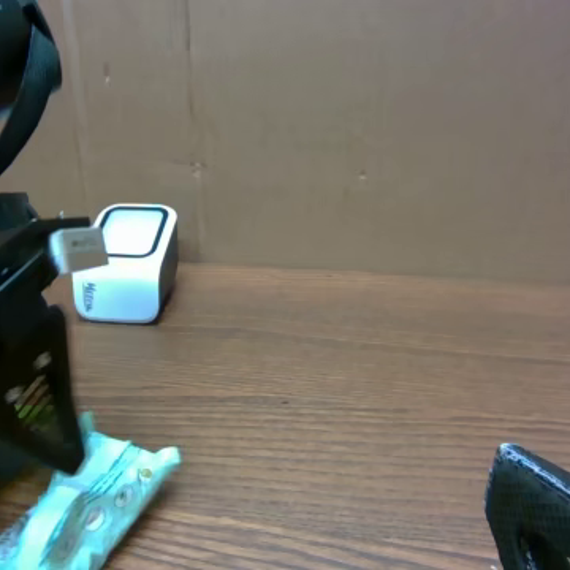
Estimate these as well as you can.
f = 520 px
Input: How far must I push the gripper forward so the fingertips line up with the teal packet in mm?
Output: 97
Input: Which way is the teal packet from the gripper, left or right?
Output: left
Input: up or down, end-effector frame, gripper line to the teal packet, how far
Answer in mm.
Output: 138 down
